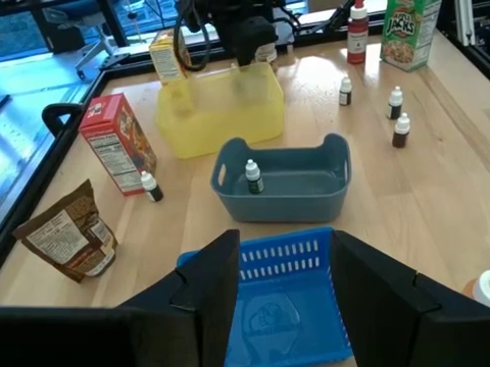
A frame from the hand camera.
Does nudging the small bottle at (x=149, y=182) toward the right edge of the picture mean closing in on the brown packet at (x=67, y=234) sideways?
No
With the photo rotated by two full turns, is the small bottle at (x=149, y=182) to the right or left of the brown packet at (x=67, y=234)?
Right
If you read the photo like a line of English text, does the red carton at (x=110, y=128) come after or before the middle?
Before
